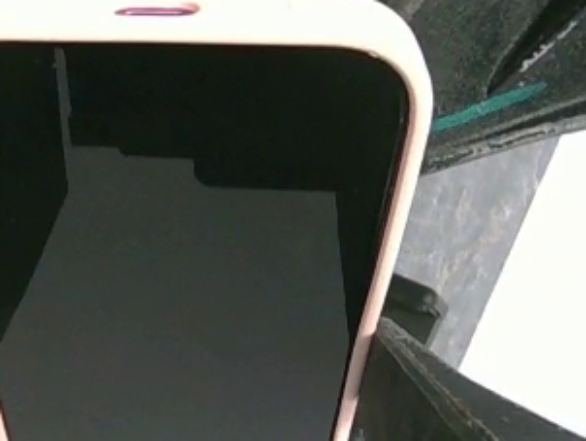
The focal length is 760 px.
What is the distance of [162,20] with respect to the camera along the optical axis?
0.311 ft

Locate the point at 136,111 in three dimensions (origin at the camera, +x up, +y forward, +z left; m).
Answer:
(0.015, 0.103, 0.022)

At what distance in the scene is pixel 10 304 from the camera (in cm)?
12.8

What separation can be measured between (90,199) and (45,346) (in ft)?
0.124

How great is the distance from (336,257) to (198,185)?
26mm

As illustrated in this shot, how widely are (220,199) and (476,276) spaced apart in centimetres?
65.4

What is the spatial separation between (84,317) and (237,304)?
28 mm

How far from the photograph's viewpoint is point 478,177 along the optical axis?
0.692 m

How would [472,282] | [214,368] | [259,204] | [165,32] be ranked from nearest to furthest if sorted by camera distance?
[165,32]
[259,204]
[214,368]
[472,282]

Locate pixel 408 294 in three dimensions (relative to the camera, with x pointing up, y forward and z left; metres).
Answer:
(-0.029, 0.312, -0.045)

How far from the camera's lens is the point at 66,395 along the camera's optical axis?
146 millimetres

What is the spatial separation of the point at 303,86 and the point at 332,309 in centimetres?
4.5

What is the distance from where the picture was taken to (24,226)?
117mm

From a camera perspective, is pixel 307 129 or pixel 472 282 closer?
pixel 307 129

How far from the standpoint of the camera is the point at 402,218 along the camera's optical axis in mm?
120

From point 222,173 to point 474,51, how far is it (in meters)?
0.042

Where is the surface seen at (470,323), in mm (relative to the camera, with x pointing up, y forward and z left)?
(-99, 760, -169)

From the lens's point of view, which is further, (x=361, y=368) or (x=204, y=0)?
(x=361, y=368)

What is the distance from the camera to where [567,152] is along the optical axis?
796mm

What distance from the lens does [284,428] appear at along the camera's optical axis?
15.5 centimetres

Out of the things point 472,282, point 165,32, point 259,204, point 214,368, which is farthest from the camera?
point 472,282

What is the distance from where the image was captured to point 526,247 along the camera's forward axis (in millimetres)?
793

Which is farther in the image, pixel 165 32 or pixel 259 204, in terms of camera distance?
pixel 259 204
